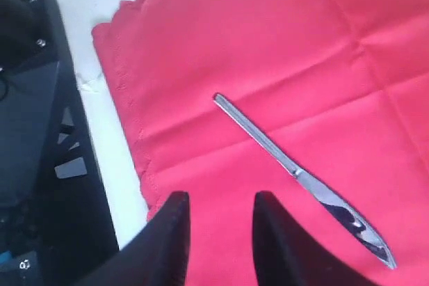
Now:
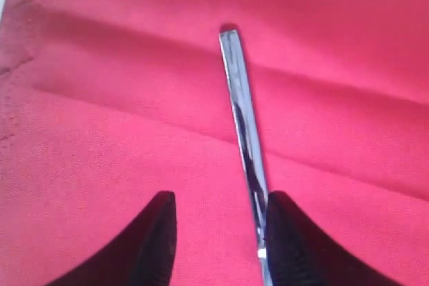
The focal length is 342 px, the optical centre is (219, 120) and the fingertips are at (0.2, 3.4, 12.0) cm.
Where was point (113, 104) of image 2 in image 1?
[191, 157]
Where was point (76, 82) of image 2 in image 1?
[172, 158]
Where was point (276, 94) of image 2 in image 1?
[252, 104]
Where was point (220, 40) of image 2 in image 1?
[215, 101]
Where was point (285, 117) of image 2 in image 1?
[263, 111]
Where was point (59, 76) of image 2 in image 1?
[164, 160]
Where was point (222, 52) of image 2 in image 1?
[219, 105]
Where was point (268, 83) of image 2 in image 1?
[245, 103]
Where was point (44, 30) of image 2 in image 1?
[149, 146]
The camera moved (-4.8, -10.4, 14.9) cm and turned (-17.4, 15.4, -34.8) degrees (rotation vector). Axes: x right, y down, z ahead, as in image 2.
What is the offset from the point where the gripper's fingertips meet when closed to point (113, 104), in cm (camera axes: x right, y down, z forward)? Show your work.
Same point in image 1: (191, 157)
Lens distortion: small
Without the rotation = (191, 157) rotated by (17.4, -15.4, 34.8) degrees = (112, 3)
Parallax in y = 3 - 104 = -101 px
Pixels from centre = 3 - 120 = -117 px
Depth = (focal length * move down - pixels from centre * move ahead) / parallax = (342 * (-10.4) - (-117) * 14.9) / (-101) = (-3556.8 - (-1743.3)) / (-101) = -1813.5 / (-101) = 18.0 cm
Right of the camera = (x - centre x) * depth / focal length = (113 - 219) * 18.0 / 342 = -5.6 cm
Down from the camera = (y - centre y) * depth / focal length = (104 - 120) * 18.0 / 342 = -0.8 cm
From the fingertips = (right, down, depth) - fingertips = (-5.6, -0.8, 18.0) - (0.2, 3.4, 12.0) = (-5.8, -4.2, 6.0) cm
If I closed now, would that point be between the fingertips? no
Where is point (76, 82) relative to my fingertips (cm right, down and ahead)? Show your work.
Same point in image 1: (172, 158)
Lens distortion: small
Without the rotation = (172, 158) rotated by (17.4, -15.4, 34.8) degrees = (93, -9)
Parallax in y = -9 - 82 = -91 px
Pixels from centre = -9 - 120 = -129 px
Depth = (focal length * move down - pixels from centre * move ahead) / parallax = (342 * (-10.4) - (-129) * 14.9) / (-91) = (-3556.8 - (-1922.1)) / (-91) = -1634.7 / (-91) = 18.0 cm
Right of the camera = (x - centre x) * depth / focal length = (76 - 219) * 18.0 / 342 = -7.5 cm
Down from the camera = (y - centre y) * depth / focal length = (82 - 120) * 18.0 / 342 = -2.0 cm
From the fingertips = (right, down, depth) - fingertips = (-7.5, -2.0, 18.0) - (0.2, 3.4, 12.0) = (-7.7, -5.4, 6.0) cm
If I closed now, would that point be between the fingertips? no
